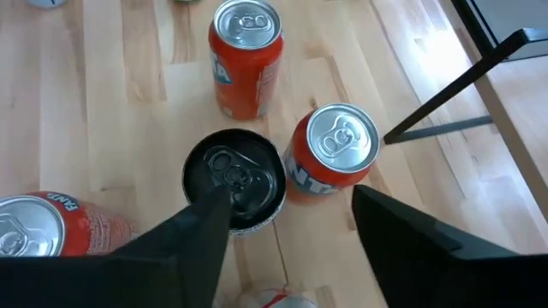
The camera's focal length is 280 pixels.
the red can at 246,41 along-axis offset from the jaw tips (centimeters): 14.1
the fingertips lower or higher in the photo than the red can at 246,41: lower
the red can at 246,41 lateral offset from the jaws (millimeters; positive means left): 32
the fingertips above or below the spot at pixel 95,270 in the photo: above
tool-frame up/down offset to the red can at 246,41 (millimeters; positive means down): -60
